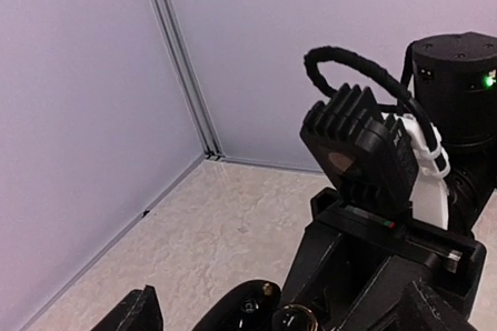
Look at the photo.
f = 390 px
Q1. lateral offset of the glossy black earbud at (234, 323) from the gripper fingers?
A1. 16 millimeters left

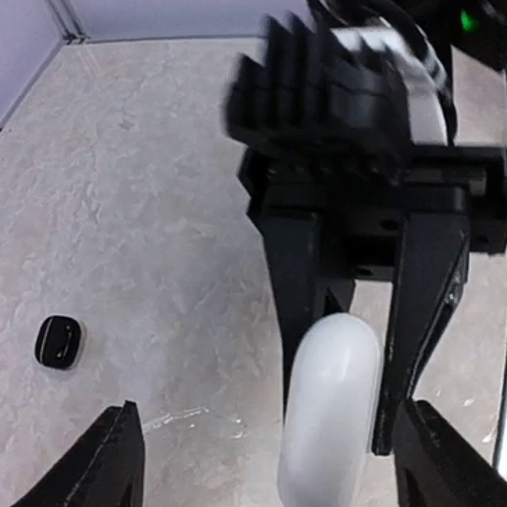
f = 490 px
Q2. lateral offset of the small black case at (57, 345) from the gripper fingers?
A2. 194 millimeters left

